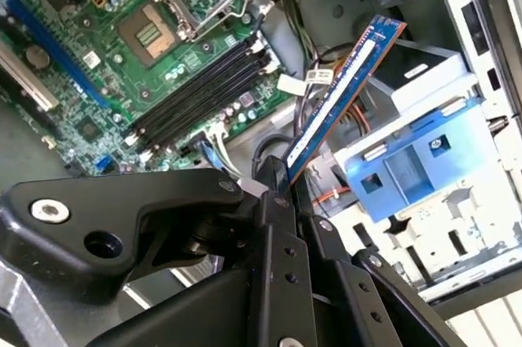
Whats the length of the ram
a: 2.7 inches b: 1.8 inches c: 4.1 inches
a
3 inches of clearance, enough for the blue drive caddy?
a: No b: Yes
b
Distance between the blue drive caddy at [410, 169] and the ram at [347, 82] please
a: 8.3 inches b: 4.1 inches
b
